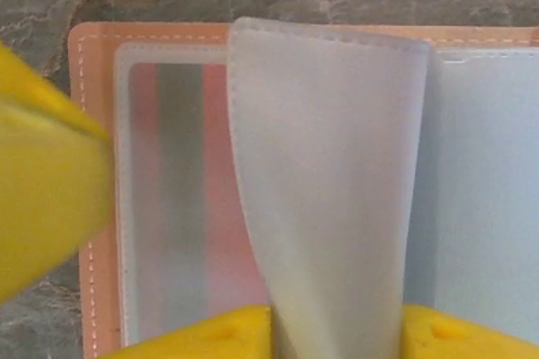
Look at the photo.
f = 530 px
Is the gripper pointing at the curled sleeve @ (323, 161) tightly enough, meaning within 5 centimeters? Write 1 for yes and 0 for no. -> 1
